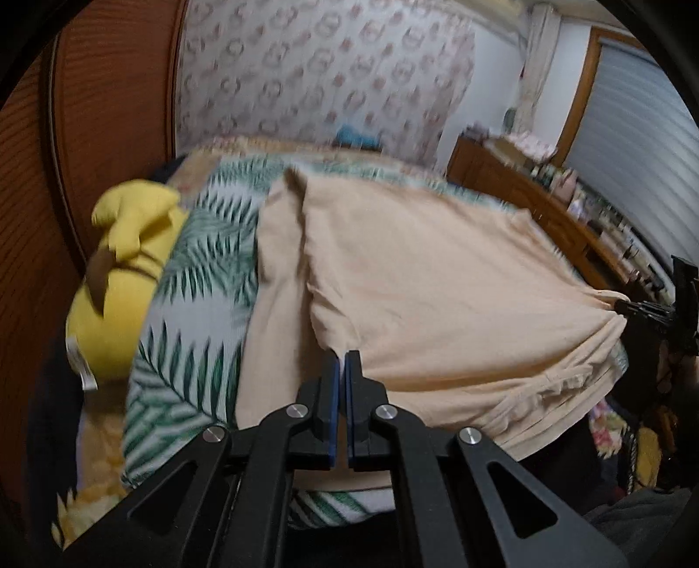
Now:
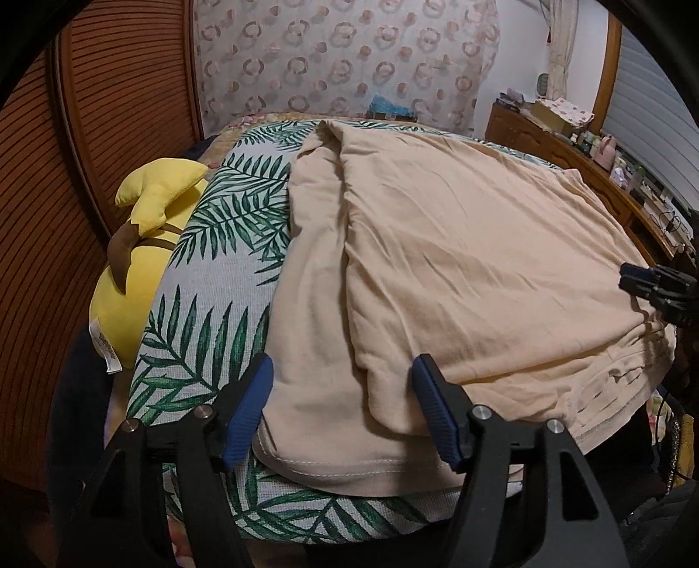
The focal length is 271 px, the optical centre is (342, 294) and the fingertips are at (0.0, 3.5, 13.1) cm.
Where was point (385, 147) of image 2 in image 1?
[344, 197]
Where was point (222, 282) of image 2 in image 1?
[201, 320]
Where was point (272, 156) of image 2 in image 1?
[243, 197]
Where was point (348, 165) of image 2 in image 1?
[309, 217]
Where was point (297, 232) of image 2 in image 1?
[263, 280]
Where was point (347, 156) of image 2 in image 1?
[309, 207]
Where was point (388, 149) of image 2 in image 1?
[346, 199]
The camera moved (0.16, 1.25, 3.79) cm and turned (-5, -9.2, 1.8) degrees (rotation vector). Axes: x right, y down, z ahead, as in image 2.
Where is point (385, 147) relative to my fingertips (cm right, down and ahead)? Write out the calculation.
Match in image 1: (344, 197)
Lens distortion: too large to triangulate
Estimated depth: about 25.2 cm
Right of the camera: about 4.6 cm
Down from the camera: about -15.5 cm
From the fingertips = (right, down, depth) - fingertips = (4.6, -15.5, 25.2) - (0.0, 3.5, 13.1) = (4.6, -19.0, 12.1) cm
Between the fingers? no
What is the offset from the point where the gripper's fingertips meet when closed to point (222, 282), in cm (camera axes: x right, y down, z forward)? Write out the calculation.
Match in image 1: (201, 320)
Lens distortion: too large to triangulate
Estimated depth: about 15.2 cm
Right of the camera: about -7.2 cm
Down from the camera: about -0.7 cm
From the fingertips = (right, down, depth) - fingertips = (-7.2, -0.7, 15.2) - (0.0, 3.5, 13.1) = (-7.2, -4.2, 2.1) cm
Between the fingers? no
